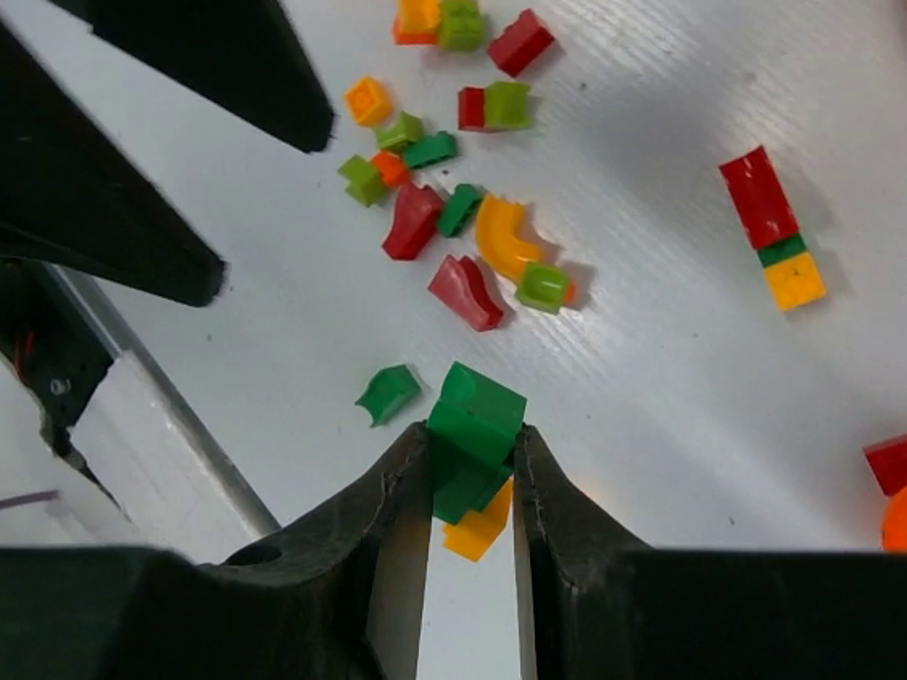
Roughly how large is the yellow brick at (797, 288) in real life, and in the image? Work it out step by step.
Physical span ≈ 1.6 cm
Edge pixels: (786, 261), (804, 304)
Span in the image = sqrt((804 - 786)^2 + (304 - 261)^2) = 47 px
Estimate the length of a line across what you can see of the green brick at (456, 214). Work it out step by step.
Physical span ≈ 2.6 cm
Edge pixels: (443, 236), (473, 187)
Span in the image = sqrt((473 - 443)^2 + (236 - 187)^2) = 57 px
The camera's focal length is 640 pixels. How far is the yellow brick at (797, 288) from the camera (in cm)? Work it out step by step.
Depth = focal length * physical span / span in the image = 640 * 1.6 / 47 = 21.8 cm
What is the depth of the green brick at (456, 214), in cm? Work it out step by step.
Depth = focal length * physical span / span in the image = 640 * 2.6 / 57 = 29.2 cm
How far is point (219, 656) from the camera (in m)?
0.03
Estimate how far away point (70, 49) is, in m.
0.39
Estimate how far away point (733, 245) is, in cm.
23.8
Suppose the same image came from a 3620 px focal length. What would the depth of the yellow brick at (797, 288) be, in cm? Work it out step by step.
Depth = focal length * physical span / span in the image = 3620 * 1.6 / 47 = 123.2 cm
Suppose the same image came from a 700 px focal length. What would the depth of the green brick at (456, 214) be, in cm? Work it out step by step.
Depth = focal length * physical span / span in the image = 700 * 2.6 / 57 = 31.9 cm
